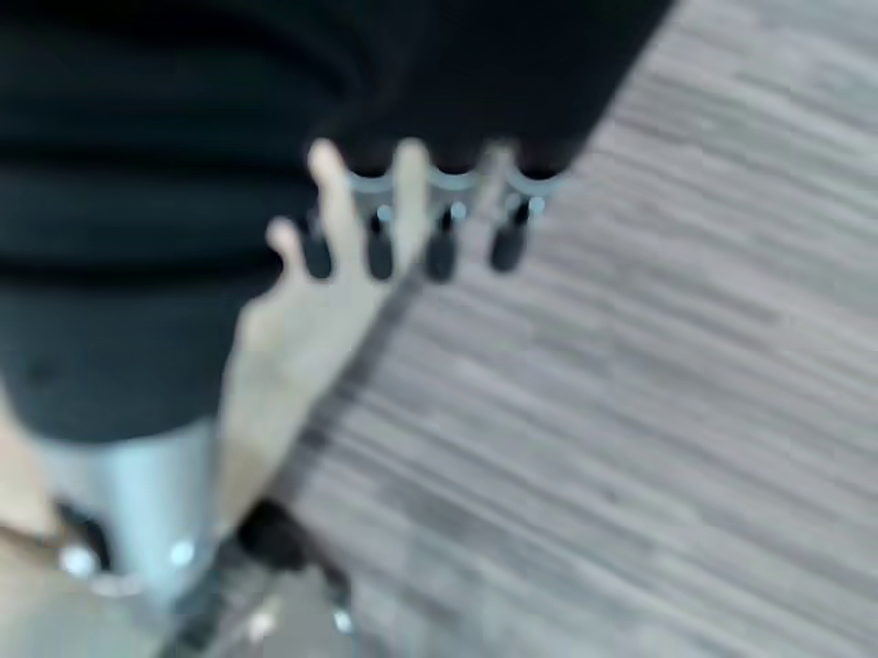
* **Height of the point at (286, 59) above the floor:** 63 cm.
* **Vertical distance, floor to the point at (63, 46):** 62 cm.
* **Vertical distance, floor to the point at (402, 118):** 61 cm.
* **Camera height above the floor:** 69 cm.
